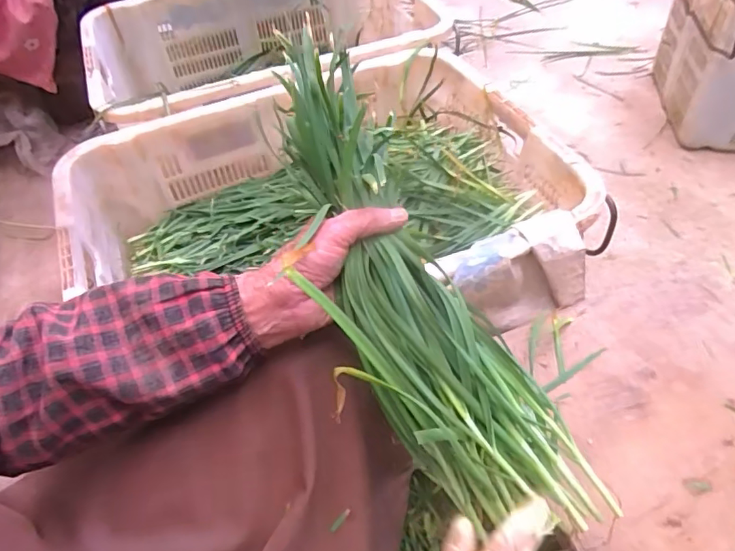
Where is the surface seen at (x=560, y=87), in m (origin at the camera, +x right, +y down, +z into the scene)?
(0.544, -0.532, 1.428)

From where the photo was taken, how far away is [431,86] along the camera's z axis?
3.020 ft

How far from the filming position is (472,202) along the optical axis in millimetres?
776

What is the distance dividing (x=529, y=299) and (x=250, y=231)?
0.44 m

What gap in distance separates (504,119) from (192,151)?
51.2cm

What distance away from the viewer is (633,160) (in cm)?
122.5

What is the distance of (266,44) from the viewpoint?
121.8cm

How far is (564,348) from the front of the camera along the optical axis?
0.61m

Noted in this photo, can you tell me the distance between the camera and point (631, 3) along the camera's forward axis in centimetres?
173.3

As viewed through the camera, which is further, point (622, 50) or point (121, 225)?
point (622, 50)

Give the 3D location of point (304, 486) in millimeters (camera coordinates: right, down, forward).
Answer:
(-52, 174, 414)

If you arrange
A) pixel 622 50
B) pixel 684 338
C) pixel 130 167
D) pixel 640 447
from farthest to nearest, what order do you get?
pixel 622 50
pixel 130 167
pixel 684 338
pixel 640 447

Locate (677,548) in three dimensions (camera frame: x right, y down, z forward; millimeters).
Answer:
(288, 254, 472)

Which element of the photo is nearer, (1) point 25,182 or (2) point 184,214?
(2) point 184,214

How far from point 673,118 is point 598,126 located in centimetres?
17.6

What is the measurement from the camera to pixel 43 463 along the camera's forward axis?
14.50 inches

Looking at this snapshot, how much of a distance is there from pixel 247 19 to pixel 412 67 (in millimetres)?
494

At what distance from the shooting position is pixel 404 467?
24.65 inches

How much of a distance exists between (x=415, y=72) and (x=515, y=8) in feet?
3.62

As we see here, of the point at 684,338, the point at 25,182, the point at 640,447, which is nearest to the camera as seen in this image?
the point at 640,447

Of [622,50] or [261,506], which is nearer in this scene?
[261,506]

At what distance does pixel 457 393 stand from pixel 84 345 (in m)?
0.26

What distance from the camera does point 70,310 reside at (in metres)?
0.39
